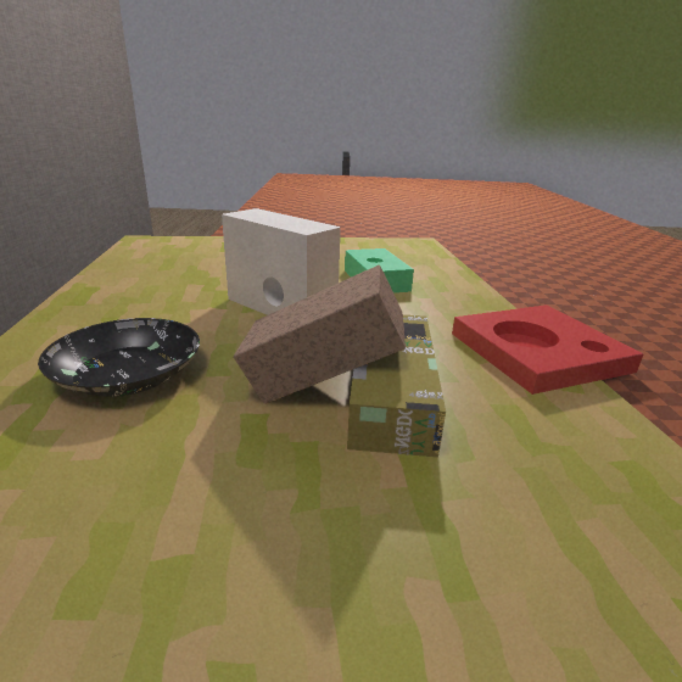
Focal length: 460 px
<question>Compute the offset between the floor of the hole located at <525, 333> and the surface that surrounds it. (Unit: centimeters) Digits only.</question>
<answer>1.0</answer>
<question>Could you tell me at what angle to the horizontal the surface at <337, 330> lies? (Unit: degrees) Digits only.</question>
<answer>90</answer>
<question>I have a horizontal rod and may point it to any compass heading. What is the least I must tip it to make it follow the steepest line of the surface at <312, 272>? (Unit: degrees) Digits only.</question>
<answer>90</answer>
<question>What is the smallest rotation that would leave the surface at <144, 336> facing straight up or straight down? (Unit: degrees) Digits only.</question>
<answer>42</answer>
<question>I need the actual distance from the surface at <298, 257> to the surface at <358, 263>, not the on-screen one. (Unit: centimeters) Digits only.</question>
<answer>11.6</answer>
